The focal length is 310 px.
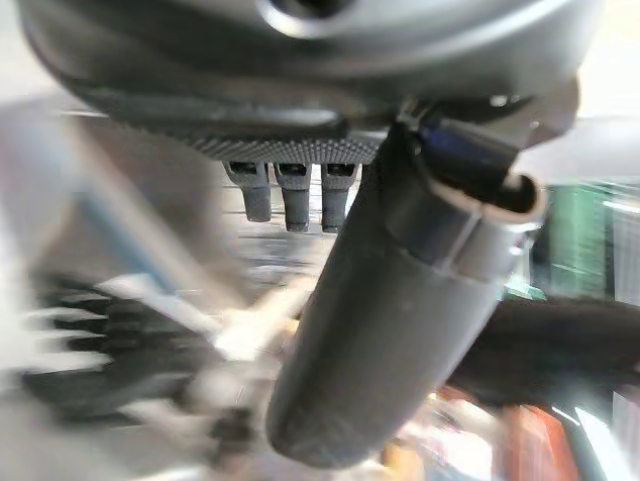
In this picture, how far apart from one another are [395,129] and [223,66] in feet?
0.093

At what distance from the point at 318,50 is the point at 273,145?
0.032 m

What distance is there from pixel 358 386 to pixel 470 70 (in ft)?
0.203

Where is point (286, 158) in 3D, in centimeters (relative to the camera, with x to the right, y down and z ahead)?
(-0.9, -2.3, 8.8)

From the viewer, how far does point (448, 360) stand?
60 mm

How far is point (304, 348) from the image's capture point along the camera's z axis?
7.5cm

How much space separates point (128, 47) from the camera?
4.7 centimetres

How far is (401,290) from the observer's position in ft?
0.174

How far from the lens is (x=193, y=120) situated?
57 mm

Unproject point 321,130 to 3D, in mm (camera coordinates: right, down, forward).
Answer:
(0, -22, 63)

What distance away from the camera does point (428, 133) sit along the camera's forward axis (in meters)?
0.047

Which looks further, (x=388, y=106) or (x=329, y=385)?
(x=329, y=385)

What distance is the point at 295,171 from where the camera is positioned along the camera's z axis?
0.127 metres

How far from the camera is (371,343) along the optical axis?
60mm

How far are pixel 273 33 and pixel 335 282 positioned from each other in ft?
0.140

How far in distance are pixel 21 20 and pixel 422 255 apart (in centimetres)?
6.9

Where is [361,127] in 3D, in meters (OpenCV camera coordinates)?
(0.008, -0.021, 0.060)

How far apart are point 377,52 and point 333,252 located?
0.125ft

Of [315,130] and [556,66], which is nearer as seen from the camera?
[556,66]

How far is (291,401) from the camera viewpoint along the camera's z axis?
0.083 m

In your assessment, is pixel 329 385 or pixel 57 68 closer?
pixel 57 68
